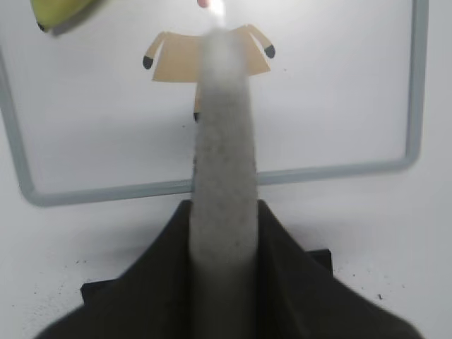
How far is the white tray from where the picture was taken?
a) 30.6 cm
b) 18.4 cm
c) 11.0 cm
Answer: b) 18.4 cm
